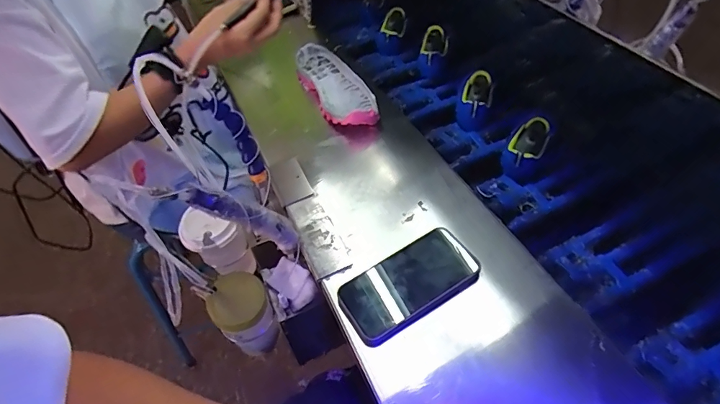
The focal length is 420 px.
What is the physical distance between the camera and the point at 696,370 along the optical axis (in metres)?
0.46

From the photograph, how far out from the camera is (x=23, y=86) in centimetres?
53.8

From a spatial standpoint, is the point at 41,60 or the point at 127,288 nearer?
the point at 41,60

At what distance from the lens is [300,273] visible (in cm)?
56.9

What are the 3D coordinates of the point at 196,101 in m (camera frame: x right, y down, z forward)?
(-0.318, -0.195, 0.822)

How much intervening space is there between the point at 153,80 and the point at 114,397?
1.440 ft

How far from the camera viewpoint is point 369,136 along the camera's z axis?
0.71 meters

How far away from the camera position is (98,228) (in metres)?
1.57

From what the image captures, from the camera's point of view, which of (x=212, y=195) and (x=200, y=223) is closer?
(x=212, y=195)

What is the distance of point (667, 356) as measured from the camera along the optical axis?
46.8 cm

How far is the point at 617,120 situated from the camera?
2.432 feet

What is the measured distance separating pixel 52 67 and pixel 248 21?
255 mm

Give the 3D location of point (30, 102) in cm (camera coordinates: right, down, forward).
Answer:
(-43.5, -13.2, 55.9)

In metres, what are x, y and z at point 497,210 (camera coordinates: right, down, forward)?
(0.201, 0.012, 0.615)

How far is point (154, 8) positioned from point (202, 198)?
45.6cm

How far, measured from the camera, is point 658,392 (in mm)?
442

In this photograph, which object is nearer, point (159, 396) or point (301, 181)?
point (159, 396)

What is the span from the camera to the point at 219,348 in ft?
4.39

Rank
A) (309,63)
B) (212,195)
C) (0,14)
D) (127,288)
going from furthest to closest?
(127,288), (309,63), (0,14), (212,195)

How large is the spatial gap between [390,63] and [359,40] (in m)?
0.14

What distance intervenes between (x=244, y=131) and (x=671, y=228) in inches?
23.95

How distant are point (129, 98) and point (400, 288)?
18.43 inches

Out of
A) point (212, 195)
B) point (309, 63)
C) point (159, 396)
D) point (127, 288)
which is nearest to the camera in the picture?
point (159, 396)
